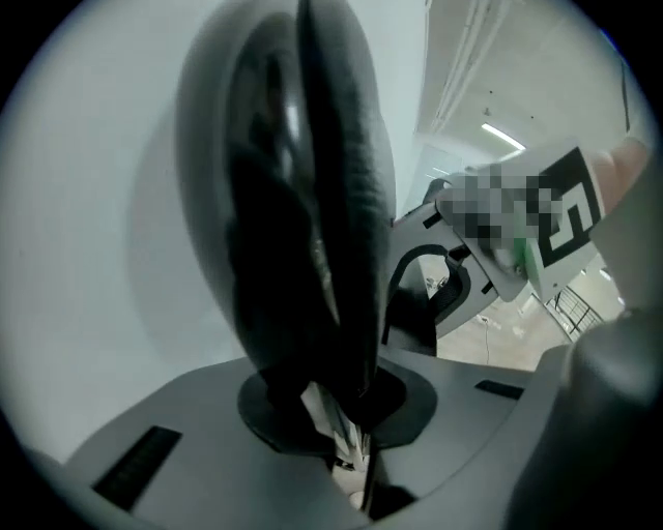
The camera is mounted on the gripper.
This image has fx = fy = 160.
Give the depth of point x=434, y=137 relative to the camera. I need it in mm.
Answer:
Around 2795mm.
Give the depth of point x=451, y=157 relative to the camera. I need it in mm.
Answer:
Around 2847mm.
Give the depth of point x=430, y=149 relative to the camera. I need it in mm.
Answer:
Around 2965mm.
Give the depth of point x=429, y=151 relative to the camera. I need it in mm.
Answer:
Around 2995mm.
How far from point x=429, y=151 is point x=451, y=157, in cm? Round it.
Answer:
About 57cm.
